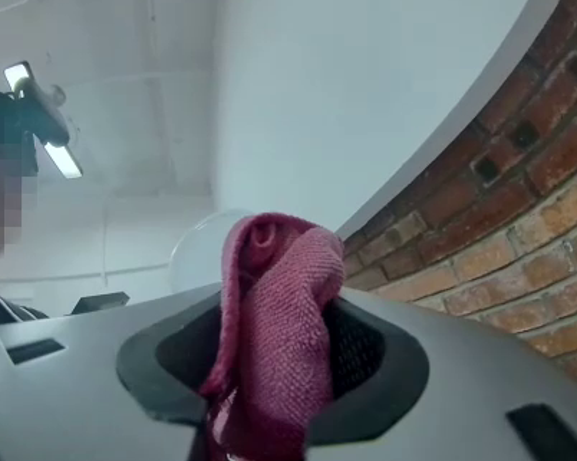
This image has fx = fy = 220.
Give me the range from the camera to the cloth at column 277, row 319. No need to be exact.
approximately 9 cm

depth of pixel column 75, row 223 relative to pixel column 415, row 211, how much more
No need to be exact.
approximately 175 cm

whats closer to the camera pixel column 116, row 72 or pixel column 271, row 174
pixel column 271, row 174

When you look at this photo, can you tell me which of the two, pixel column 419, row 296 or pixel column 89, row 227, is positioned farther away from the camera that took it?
pixel column 89, row 227

